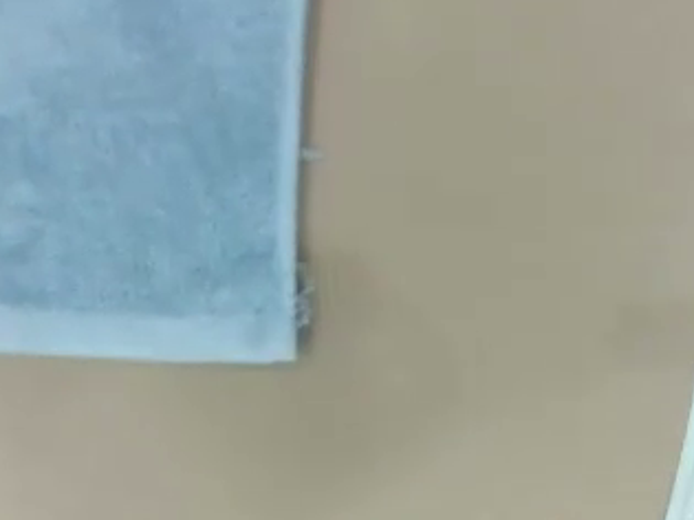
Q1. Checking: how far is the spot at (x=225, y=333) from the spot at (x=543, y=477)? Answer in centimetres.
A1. 13.7 centimetres

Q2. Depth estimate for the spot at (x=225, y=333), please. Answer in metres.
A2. 0.304 metres

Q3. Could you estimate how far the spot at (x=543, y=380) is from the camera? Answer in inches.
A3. 11.6 inches

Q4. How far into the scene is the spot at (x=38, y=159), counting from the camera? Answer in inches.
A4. 11.7 inches

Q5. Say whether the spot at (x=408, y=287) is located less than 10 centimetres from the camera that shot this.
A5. no

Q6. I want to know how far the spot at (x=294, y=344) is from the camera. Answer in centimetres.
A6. 30.2 centimetres

